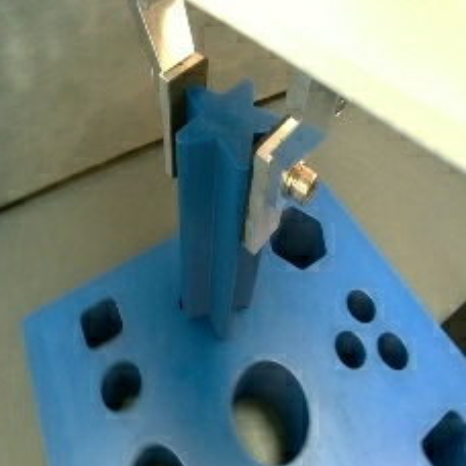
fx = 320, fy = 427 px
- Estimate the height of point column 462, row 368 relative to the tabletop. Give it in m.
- about 0.049 m
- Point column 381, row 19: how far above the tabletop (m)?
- about 0.194 m
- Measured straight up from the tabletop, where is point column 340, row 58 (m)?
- about 0.189 m
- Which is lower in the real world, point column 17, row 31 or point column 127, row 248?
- point column 127, row 248
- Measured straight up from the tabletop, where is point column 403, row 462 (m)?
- about 0.049 m
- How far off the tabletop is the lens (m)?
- about 0.225 m
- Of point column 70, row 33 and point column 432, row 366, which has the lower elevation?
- point column 432, row 366
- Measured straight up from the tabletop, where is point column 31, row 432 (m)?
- about 0.000 m
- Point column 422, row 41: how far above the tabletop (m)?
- about 0.194 m
